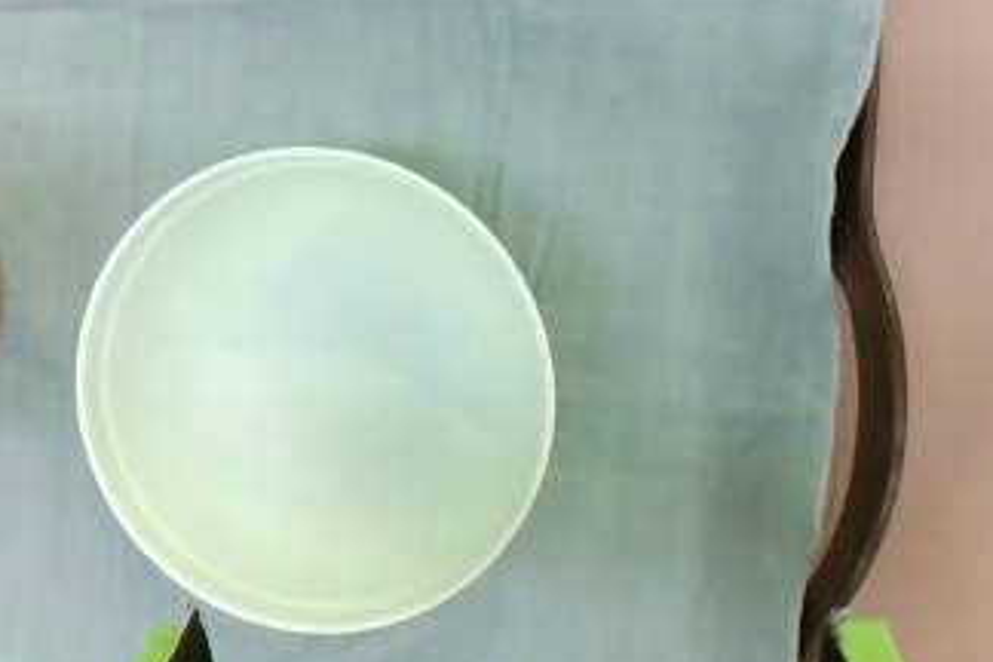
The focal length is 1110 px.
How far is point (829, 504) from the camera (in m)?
0.28
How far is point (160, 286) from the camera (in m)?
0.27
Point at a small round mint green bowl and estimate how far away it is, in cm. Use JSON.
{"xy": [320, 378], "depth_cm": 29.7}
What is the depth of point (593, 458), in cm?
29.9
